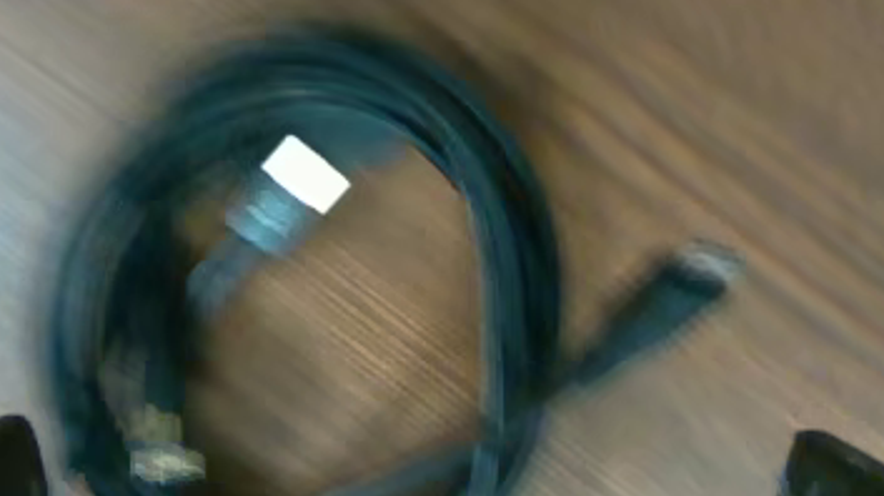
Horizontal alignment with the small plug located at column 712, row 261 requires moving which way, left or right? Tell me briefly.
Answer:
For the small plug located at column 712, row 261, it's right.
How far forward of the tool tip is the small plug located at column 712, row 261, along the tool axis? Give it in millimetres. Tell me briefly.
Answer:
Estimated 119mm.
